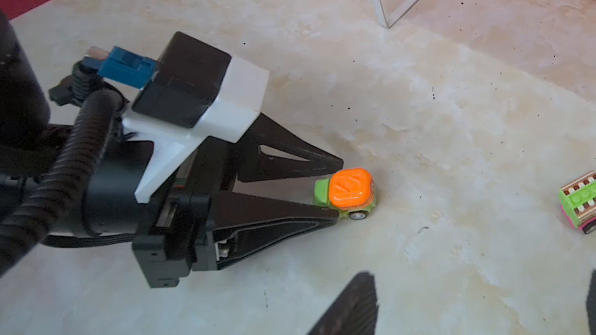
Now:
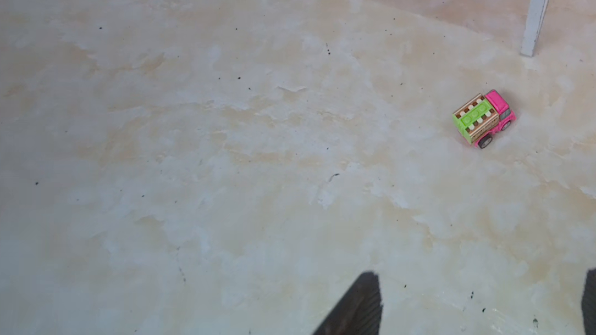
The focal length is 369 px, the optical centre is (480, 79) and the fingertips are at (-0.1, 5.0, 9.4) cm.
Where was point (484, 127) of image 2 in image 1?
[594, 211]
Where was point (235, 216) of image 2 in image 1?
[323, 248]
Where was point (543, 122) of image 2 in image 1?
out of view
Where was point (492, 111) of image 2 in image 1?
out of view
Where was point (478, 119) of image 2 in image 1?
[589, 201]
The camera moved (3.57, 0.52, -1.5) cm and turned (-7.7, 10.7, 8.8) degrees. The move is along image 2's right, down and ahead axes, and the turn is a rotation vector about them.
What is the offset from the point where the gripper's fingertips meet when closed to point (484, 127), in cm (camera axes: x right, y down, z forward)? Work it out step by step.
Same point in image 1: (594, 211)
Lens distortion: small
With the camera's turn undone = (594, 211) rotated by (7.7, -10.7, -8.8) degrees = (533, 141)
Parallax in x = 533 − 484 = 49 px
Pixels from centre = 533 − 480 = 53 px
Depth = (focal length × move right − pixels from centre × move ahead) / parallax = (369 × 3.57 − 53 × (-1.5)) / 49 = (1317.33 − (-79.5)) / 49 = 1396.83 / 49 = 28.5 cm
Right of the camera ≈ 0.2 cm
Down from the camera ≈ 3.5 cm
From the fingertips = (right, down, depth) − fingertips = (0.2, 3.5, 28.5) − (-0.1, 5.0, 9.4) = (0.3, -1.5, 19.1) cm
Would the fingertips close on that exact spot? no
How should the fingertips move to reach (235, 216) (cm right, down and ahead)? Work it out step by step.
Same point in image 1: (323, 248)
Lens distortion: small
With the camera's turn undone = (323, 248) rotated by (7.7, -10.7, -8.8) degrees = (272, 232)
Parallax in x = 272 − 235 = 37 px
Pixels from centre = 272 − 480 = -208 px
Depth = (focal length × move right − pixels from centre × move ahead) / parallax = (369 × 3.57 − (-208) × (-1.5)) / 37 = (1317.33 − 312) / 37 = 1005.33 / 37 = 27.2 cm
Right of the camera ≈ -18.2 cm
Down from the camera ≈ 9.5 cm
From the fingertips = (right, down, depth) − fingertips = (-18.2, 9.5, 27.2) − (-0.1, 5.0, 9.4) = (-18.1, 4.5, 17.8) cm
Would the fingertips close on that exact spot? no
